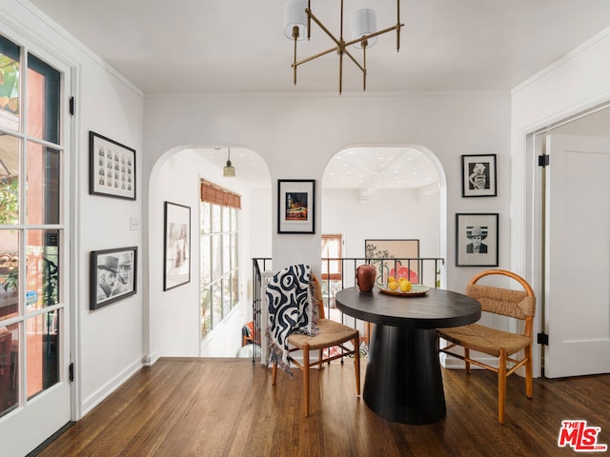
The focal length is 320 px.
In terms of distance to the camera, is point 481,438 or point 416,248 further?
point 416,248

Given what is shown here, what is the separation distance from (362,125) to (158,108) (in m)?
1.85

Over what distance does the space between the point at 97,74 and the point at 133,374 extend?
238cm

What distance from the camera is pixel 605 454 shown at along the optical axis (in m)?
1.77

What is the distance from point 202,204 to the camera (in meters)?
5.00

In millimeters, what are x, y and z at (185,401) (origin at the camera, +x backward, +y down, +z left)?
(-2301, 1239, 857)

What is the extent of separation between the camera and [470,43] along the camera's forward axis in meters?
2.12

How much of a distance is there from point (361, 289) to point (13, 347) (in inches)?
83.6

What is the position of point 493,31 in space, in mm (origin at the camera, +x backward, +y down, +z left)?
(-1992, -1221, -1167)

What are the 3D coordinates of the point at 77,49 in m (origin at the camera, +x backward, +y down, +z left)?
(-2.11, -1.18, 1.49)

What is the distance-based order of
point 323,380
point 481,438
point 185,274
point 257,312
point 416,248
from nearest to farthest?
point 481,438, point 323,380, point 257,312, point 185,274, point 416,248

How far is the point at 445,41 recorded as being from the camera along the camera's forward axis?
2.09 m

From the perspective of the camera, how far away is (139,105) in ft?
9.39

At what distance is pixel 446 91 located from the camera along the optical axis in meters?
2.84

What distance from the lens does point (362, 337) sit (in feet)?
20.9

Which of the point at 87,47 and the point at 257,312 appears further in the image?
the point at 257,312

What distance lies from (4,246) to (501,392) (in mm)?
2938

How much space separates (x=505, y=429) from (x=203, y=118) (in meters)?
3.23

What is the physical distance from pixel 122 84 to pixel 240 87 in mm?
940

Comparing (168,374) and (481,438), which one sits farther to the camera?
(168,374)

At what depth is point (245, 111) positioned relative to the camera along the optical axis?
9.53 ft

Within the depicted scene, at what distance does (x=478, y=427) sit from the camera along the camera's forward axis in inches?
78.4

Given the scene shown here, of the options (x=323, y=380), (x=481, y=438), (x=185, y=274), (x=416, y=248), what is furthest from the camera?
(x=416, y=248)
